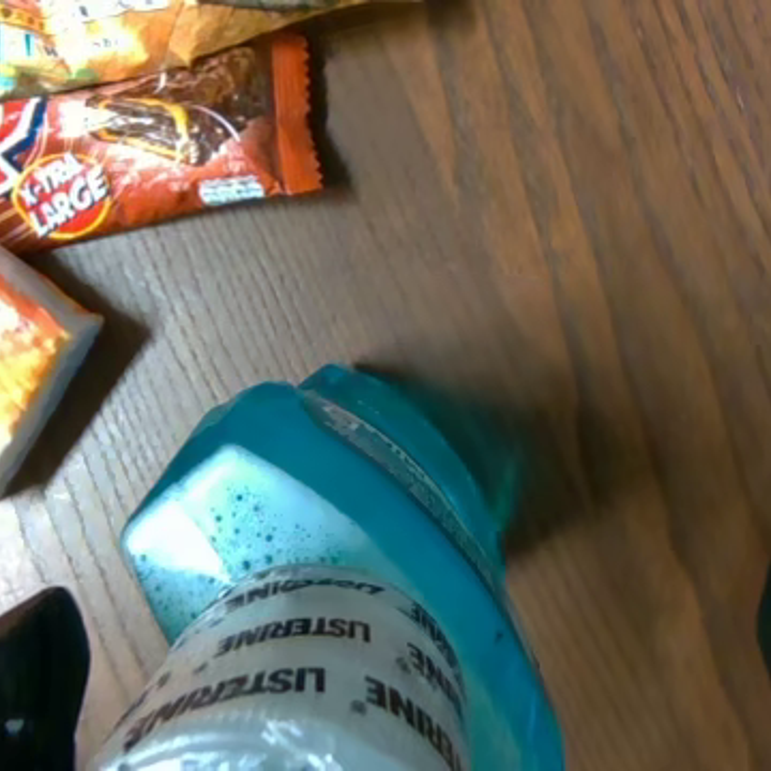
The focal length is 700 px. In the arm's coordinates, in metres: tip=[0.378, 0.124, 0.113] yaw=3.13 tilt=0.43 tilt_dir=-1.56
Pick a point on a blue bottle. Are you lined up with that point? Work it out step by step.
Blue bottle: pixel (318, 478)
Where the gripper would land: (405, 491)
Gap right in the picture ≈ -0.010 m
Gap up in the picture ≈ 0.023 m
Picture right, in the arm's axes = (cos(yaw), sin(yaw)) = (cos(3.13), sin(3.13)) = (-1.000, 0.012)
Picture up, in the arm's axes = (-sin(yaw), cos(yaw)) = (-0.012, -1.000)
Move = gap right × picture right + gap up × picture up = -0.010 × (-1.000, 0.012) + 0.023 × (-0.012, -1.000) = (0.010, -0.023) m
Target = tip + move = (0.378, 0.124) + (0.010, -0.023) = (0.388, 0.101) m
Distance to move = √(0.010² + (-0.023)²) = 0.025 m
Lined up (within 0.02 m)? 0.025 ≥ 0.02, so no
